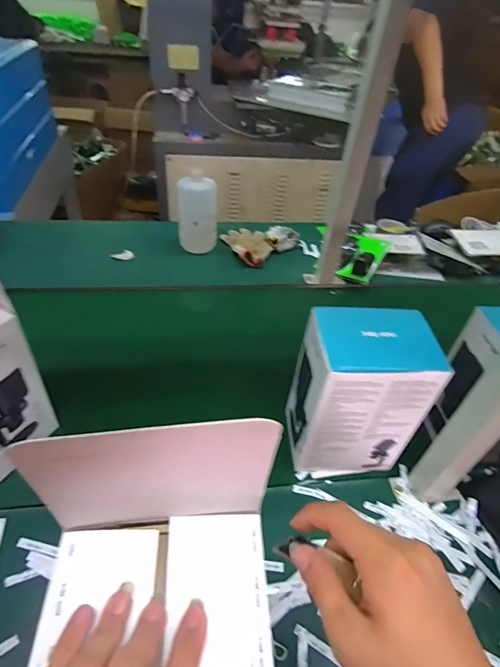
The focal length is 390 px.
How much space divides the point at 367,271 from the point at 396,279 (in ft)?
0.336

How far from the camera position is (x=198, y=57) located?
5.706 feet

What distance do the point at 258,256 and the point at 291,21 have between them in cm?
148.0

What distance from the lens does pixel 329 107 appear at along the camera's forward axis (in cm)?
183.6

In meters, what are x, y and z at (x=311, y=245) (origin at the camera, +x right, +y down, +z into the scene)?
(0.177, -0.251, 1.117)

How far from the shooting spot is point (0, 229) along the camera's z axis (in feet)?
3.522

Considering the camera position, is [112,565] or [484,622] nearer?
[112,565]

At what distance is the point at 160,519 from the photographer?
29.4 centimetres

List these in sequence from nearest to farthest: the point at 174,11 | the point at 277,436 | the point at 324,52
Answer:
the point at 277,436 → the point at 174,11 → the point at 324,52

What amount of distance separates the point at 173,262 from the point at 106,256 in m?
0.179

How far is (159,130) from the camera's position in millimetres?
1920

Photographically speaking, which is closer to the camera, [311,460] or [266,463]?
[266,463]

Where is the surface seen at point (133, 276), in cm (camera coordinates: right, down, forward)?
(-31.1, -15.2, 103.6)

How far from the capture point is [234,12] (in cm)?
202.5

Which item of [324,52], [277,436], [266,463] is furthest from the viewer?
[324,52]

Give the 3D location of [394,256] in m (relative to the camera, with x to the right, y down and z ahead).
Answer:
(0.397, -0.210, 1.075)

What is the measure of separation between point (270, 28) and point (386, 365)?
2.017 meters

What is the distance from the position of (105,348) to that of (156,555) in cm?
72.3

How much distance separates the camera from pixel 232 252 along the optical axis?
1.066 meters

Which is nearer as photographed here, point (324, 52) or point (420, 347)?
point (420, 347)

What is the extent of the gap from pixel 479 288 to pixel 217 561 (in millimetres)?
962

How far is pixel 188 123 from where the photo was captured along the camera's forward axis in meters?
1.919

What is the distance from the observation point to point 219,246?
107.2 centimetres
